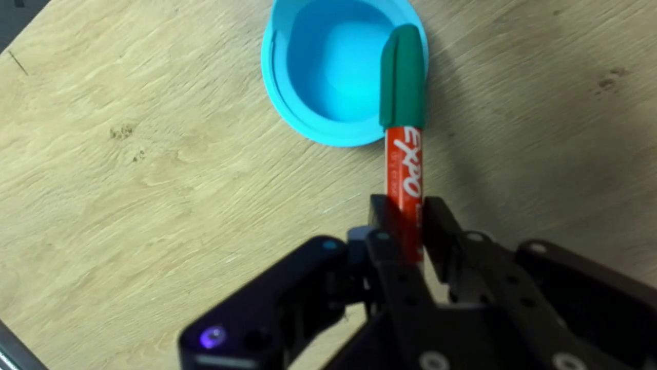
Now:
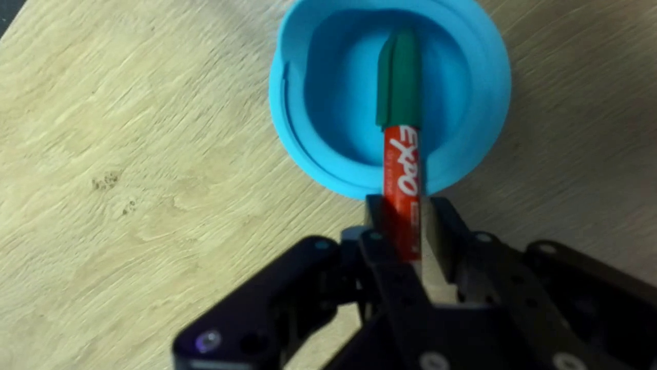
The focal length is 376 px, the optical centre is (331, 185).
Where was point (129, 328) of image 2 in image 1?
[126, 261]
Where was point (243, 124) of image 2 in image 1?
[241, 95]
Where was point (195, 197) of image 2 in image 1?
[195, 152]
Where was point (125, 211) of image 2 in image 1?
[135, 159]
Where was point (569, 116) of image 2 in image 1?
[492, 116]
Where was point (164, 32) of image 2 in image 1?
[185, 14]
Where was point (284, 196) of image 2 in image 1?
[268, 158]
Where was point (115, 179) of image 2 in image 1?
[130, 130]
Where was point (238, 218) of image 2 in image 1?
[229, 173]
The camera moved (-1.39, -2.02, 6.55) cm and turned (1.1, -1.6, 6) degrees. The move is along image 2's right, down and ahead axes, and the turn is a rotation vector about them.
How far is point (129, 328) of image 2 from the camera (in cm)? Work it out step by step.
Match in image 1: (126, 261)
Lens distortion: small
Corrected for the turn = (126, 261) rotated by (-1.1, 1.6, -6) degrees = (148, 288)
Shift in y = 288 − 328 = -40 px
Pixels from centre = 288 − 185 = 103 px
Depth = (focal length × move down − pixels from centre × move ahead) / shift = (376 × (-2.02) − 103 × 6.55) / (-40) = (-759.52 − 674.65) / (-40) = -1434.17 / (-40) = 35.9 cm
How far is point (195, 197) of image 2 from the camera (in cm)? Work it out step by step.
Match in image 1: (195, 152)
Lens distortion: small
Corrected for the turn = (195, 152) rotated by (-1.1, 1.6, -6) degrees = (205, 173)
Shift in y = 173 − 197 = -24 px
Pixels from centre = 173 − 185 = -12 px
Depth = (focal length × move down − pixels from centre × move ahead) / shift = (376 × (-2.02) − (-12) × 6.55) / (-24) = (-759.52 − (-78.6)) / (-24) = -680.92 / (-24) = 28.4 cm
